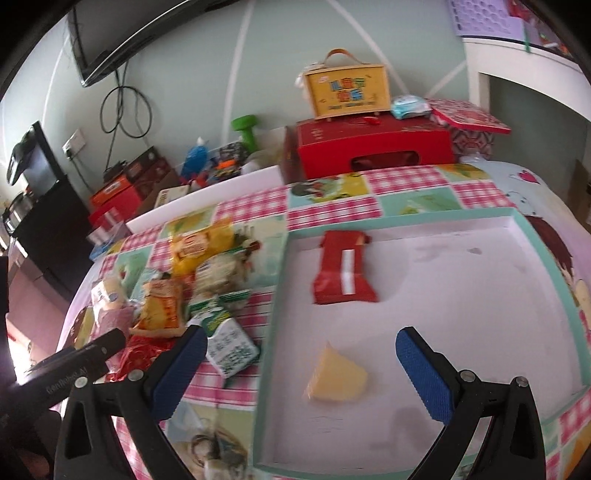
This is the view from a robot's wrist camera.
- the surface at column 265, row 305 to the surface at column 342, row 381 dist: 118mm
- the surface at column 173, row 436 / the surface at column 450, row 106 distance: 794mm
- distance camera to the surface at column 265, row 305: 233mm
